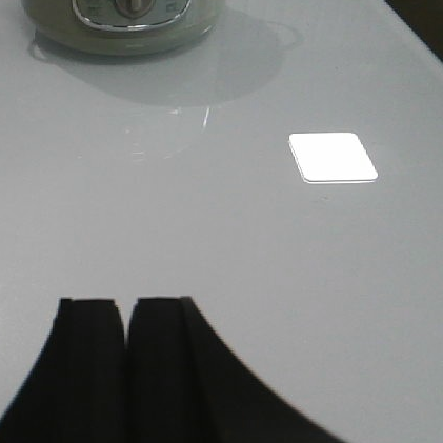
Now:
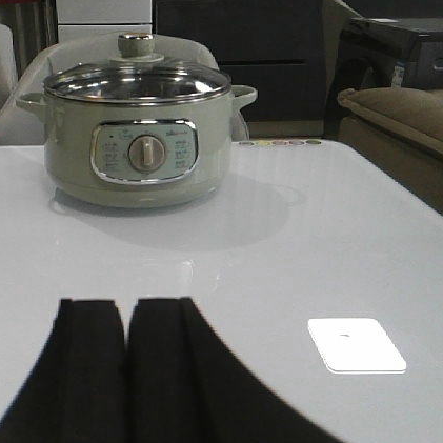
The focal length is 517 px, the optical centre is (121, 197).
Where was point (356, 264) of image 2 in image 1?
[345, 118]
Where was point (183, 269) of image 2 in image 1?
[171, 127]
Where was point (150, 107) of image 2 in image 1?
out of view
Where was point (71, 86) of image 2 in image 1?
out of view
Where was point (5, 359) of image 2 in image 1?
out of view
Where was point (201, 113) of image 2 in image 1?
out of view
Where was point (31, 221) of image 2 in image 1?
[11, 70]
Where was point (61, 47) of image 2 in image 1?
out of view
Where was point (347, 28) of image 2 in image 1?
out of view
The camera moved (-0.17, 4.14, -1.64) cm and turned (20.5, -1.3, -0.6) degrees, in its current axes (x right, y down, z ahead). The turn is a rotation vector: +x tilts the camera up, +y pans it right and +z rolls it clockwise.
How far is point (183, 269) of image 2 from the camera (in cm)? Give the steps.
Same point in image 1: (171, 127)
Lens distortion: small
With the camera's turn undone = (171, 127) rotated by (-20.5, 1.3, 0.6) degrees = (184, 315)
Disparity in y = 315 - 269 = 46 px
Pixels from centre = 315 - 197 = 118 px
Depth = (focal length * move down - pixels from centre * move ahead) / disparity = (517 * 4.14 - 118 * (-1.64)) / 46 = (2140.38 - (-193.52)) / 46 = 2333.9 / 46 = 50.7 cm
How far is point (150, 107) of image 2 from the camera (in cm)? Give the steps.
Same point in image 1: out of view, so can't triangulate
Depth by eye: about 55.7 cm
